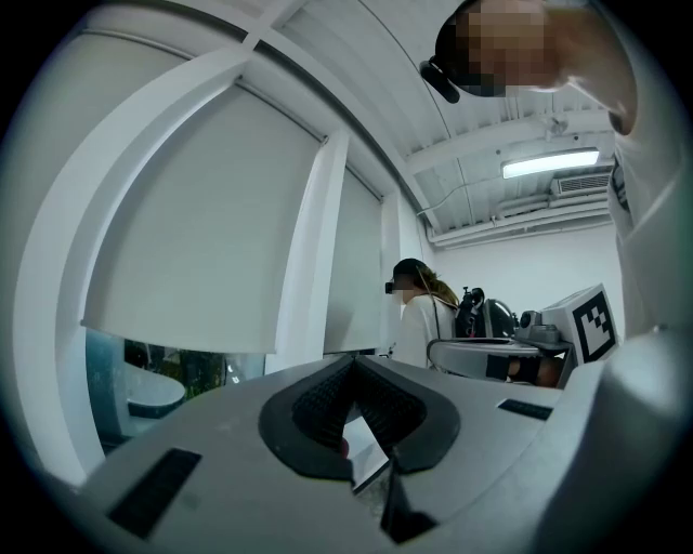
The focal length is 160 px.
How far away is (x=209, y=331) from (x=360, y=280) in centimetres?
90.5

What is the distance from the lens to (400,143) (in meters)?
1.229

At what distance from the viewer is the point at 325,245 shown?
68.0 cm

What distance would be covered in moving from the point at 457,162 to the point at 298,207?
5.532 feet

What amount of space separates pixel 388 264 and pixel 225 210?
1154 mm

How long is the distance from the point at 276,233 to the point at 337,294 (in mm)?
481

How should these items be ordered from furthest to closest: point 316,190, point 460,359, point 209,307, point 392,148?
point 392,148 → point 316,190 → point 209,307 → point 460,359

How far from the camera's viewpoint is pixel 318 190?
79.5 centimetres

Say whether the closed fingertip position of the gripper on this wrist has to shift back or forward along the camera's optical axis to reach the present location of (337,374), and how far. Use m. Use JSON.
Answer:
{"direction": "back", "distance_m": 0.029}

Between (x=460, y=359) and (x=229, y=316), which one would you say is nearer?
(x=460, y=359)

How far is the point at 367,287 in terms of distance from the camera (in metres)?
1.197

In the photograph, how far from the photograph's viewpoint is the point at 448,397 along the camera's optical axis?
48 millimetres

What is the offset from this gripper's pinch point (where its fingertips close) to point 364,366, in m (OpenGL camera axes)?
(0.002, 0.000, 0.021)

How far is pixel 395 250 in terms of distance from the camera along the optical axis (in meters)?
1.328

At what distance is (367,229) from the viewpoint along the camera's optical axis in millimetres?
1291

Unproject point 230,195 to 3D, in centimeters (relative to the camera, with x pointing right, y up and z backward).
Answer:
(-48.5, 33.6, -54.5)

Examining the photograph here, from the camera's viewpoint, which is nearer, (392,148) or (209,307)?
(209,307)

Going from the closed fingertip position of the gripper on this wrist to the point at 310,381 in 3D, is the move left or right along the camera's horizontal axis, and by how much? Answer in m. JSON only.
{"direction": "left", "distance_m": 0.026}

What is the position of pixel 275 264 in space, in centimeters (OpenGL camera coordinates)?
(-32.2, 5.5, -69.0)

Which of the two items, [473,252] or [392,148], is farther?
[473,252]

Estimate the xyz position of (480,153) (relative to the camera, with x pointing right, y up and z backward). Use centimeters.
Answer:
(129.5, 121.8, -110.8)

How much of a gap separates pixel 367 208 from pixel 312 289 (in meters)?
1.018

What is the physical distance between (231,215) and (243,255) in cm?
17.2

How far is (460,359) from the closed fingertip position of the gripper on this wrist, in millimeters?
91

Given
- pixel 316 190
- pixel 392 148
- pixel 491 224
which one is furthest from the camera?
pixel 491 224

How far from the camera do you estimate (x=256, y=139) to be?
2.046ft

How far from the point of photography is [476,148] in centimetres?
96.9
